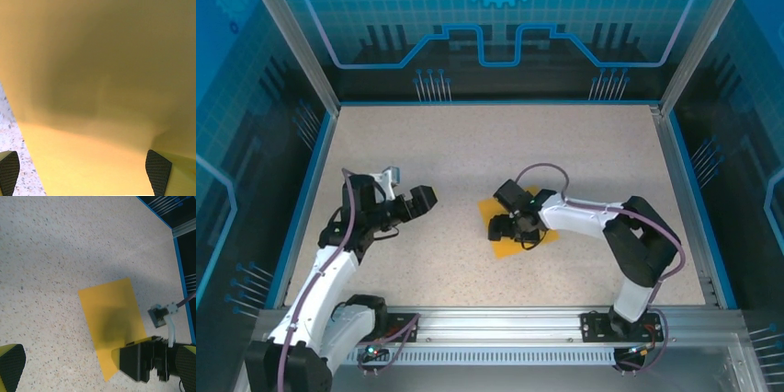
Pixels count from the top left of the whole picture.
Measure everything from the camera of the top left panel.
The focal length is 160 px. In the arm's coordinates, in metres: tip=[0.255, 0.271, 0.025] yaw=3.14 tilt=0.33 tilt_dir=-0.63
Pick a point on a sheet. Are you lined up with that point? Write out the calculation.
Sheet: at (104, 81)
Where the gripper would land: (89, 143)
Error right in the picture: about 0.010 m
Error up in the picture: about 0.043 m
Picture right, in the arm's axes = (cos(yaw), sin(yaw)) = (cos(3.14), sin(3.14)) = (-1.000, 0.002)
Picture up, in the arm's axes = (-sin(yaw), cos(yaw)) = (-0.002, -1.000)
Move = error right * picture right + error up * picture up = 0.010 * (-1.000, 0.002) + 0.043 * (-0.002, -1.000) = (-0.010, -0.043) m
Goal = tip + move = (0.255, 0.271) + (-0.010, -0.043) = (0.245, 0.228) m
Length of the move = sqrt((-0.010)^2 + (-0.043)^2) = 0.044 m
Lined up (within 0.02 m)? 0.044 >= 0.02, so no
